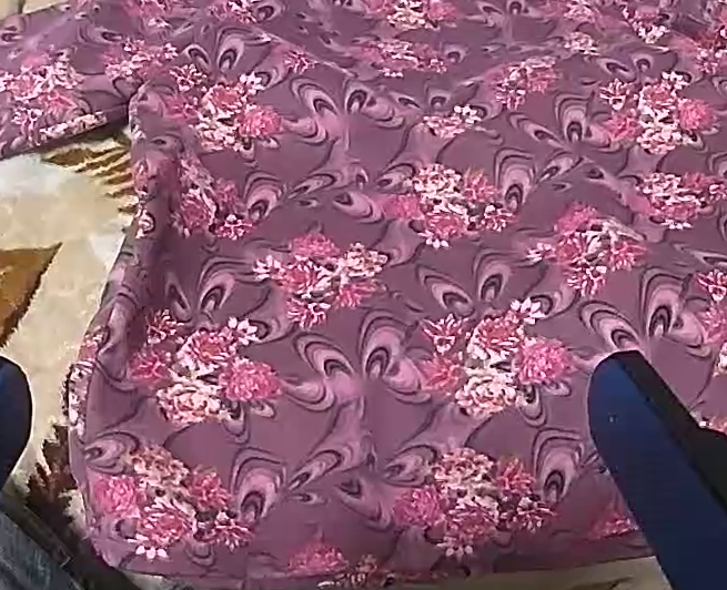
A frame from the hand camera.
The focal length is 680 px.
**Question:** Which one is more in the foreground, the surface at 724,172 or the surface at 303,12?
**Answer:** surface at 724,172

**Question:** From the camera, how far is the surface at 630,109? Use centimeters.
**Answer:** 40.5

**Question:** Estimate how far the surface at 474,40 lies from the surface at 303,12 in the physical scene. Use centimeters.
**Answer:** 13.3

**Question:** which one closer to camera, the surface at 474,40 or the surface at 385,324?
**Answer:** surface at 385,324

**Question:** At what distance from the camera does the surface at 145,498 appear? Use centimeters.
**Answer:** 27.8

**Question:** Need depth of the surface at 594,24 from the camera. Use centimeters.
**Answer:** 48.3

